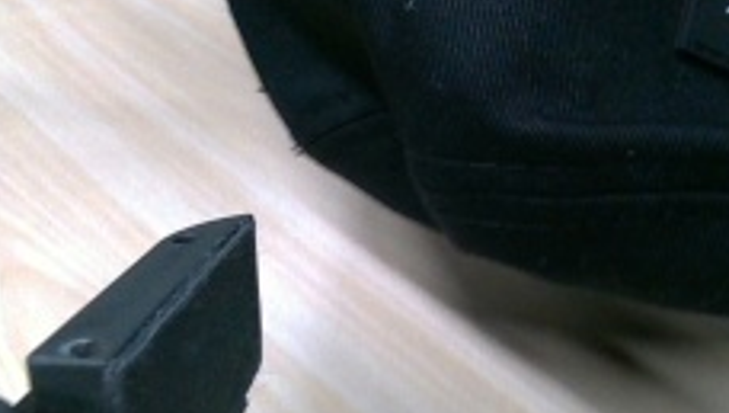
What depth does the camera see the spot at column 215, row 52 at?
It's 0.304 m away.
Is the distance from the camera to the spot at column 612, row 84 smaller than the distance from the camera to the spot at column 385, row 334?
yes
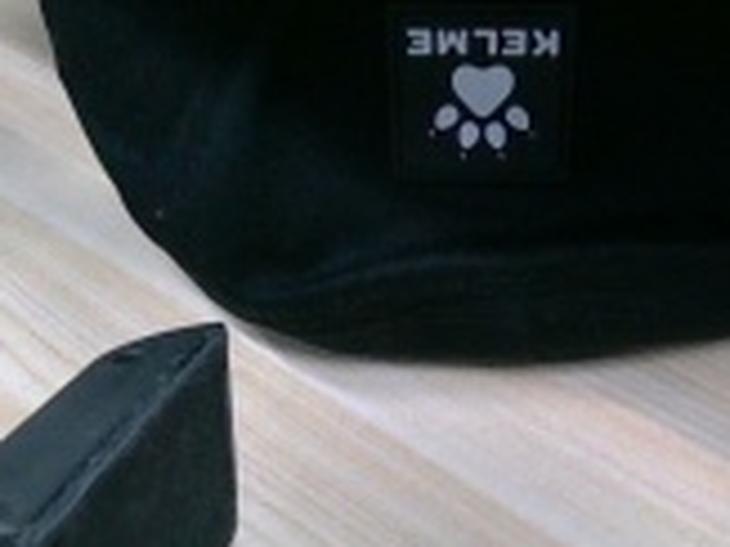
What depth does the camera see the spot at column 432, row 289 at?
It's 0.173 m away.
